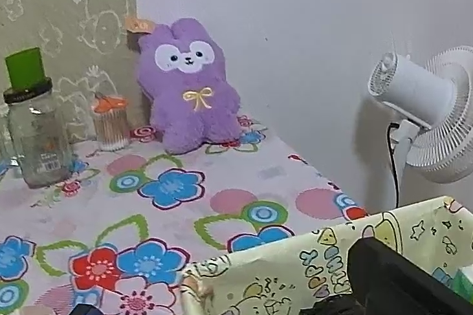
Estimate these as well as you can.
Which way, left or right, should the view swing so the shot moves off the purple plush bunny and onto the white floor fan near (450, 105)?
right
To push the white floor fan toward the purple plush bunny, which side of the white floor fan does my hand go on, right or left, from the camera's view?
right
